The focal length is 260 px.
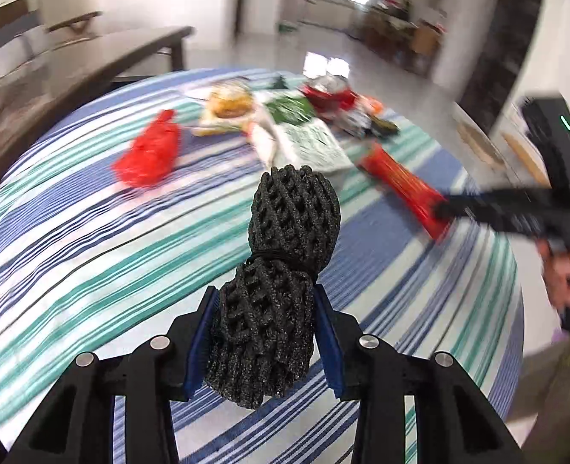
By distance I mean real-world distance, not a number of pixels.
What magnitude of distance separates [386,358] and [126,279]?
0.523 ft

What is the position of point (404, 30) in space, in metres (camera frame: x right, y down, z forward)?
(1.816, -2.902, 2.656)

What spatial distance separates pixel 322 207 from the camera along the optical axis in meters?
0.122

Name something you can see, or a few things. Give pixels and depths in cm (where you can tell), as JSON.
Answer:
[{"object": "striped tablecloth", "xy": [96, 253], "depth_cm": 15.5}, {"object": "black foam fruit net", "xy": [287, 253]}]

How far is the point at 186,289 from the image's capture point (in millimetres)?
156

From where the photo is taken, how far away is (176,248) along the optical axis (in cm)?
17.3

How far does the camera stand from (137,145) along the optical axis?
190 mm

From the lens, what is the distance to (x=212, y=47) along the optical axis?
1951 mm

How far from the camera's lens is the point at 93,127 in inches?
9.85

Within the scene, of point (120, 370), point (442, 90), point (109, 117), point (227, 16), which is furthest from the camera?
point (442, 90)

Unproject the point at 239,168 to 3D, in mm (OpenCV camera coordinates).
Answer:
(-43, -60, 237)

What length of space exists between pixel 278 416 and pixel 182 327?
0.275ft

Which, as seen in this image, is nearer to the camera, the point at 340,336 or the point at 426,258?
the point at 340,336

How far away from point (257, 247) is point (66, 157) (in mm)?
270

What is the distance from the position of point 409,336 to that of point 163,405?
0.542 feet

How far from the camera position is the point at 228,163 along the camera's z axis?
0.784 ft

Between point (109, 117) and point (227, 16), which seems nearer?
point (109, 117)

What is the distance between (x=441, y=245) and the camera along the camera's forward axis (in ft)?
0.730
